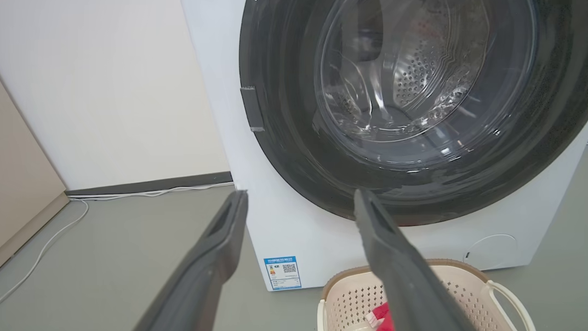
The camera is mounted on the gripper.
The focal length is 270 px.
Estimate, in the real 3D scene, the distance from the basket at (464, 292) to the washer at (221, 106). Report lengths in centimeters. Tell me briefly.
Approximately 53.5 centimetres.
Need to know the nearer one: the washer at (221, 106) or the point at (53, 238). Tell me briefly.
I'd say the washer at (221, 106).
How far into the scene is the point at (41, 115), counting from the camera (centimeters)? Tell me briefly.
112.1 centimetres.
Checking: how far is the basket at (464, 292) from my camera right now (centimeters)? Tell me briefly.
The basket at (464, 292) sits about 46.7 centimetres away.
